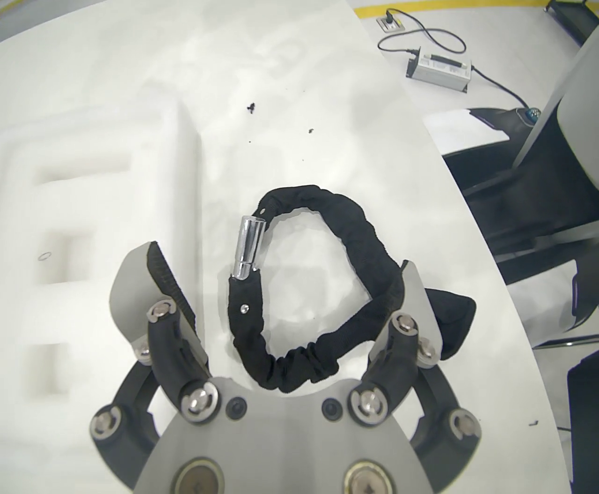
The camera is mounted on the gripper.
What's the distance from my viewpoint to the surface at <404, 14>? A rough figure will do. approx. 111 cm
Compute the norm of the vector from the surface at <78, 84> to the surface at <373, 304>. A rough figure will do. approx. 45 cm
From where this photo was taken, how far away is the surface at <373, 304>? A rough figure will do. approx. 17 cm
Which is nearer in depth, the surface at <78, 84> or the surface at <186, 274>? the surface at <186, 274>
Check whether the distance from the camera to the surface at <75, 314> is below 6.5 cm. no
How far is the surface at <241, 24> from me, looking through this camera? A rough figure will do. approx. 29 cm
